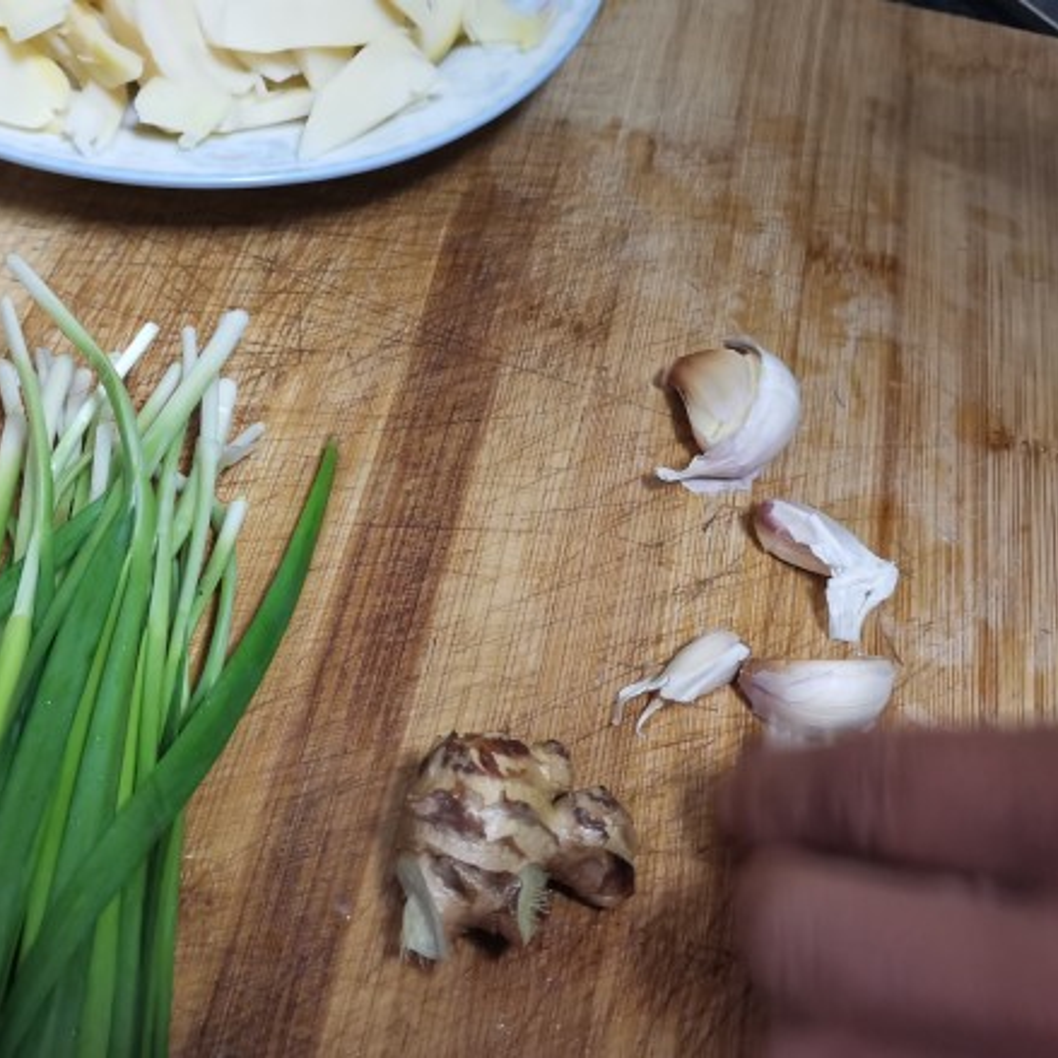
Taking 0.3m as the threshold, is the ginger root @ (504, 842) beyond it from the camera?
Yes

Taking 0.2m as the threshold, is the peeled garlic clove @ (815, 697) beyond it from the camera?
Yes

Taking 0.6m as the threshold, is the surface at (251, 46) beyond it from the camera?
No

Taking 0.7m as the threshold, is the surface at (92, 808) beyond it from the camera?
No

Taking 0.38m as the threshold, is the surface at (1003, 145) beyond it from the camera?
Yes

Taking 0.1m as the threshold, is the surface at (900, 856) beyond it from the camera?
Yes

